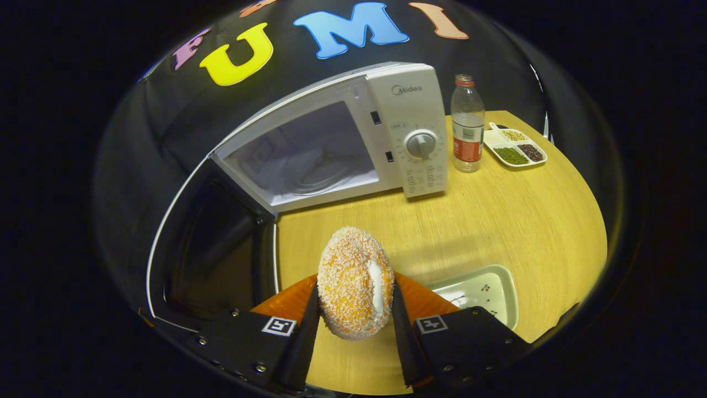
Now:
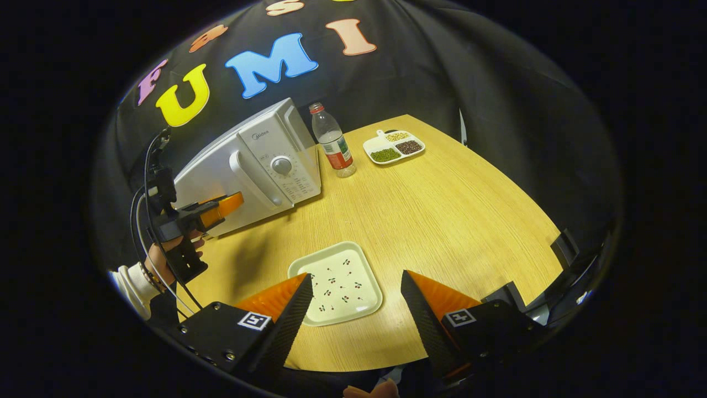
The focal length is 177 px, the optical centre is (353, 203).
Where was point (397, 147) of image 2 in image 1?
[521, 149]
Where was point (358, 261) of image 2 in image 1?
[499, 286]
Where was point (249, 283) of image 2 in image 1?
hidden
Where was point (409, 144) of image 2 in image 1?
[529, 148]
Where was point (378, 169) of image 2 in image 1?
[505, 171]
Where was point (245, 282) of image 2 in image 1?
hidden
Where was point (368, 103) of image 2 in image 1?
hidden
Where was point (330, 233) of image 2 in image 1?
[467, 249]
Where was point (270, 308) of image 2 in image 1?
on the gripper
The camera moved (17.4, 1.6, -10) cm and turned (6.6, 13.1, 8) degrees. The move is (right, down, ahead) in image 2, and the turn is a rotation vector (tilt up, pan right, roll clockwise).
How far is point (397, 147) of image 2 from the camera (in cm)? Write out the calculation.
Match in image 1: (521, 149)
Lens distortion: too large to triangulate
Estimated depth ≈ 45.0 cm
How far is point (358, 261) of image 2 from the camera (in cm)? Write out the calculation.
Match in image 1: (499, 286)
Lens distortion: too large to triangulate
Estimated depth ≈ 28.2 cm
